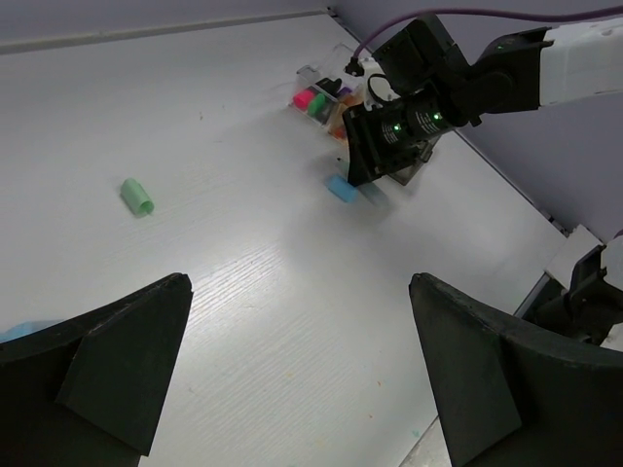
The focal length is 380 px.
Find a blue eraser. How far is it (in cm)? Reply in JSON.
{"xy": [338, 185], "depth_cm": 55.2}
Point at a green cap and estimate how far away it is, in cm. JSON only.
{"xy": [134, 197], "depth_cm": 42.6}
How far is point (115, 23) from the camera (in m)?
0.582
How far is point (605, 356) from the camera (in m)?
0.066
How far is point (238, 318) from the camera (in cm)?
41.0
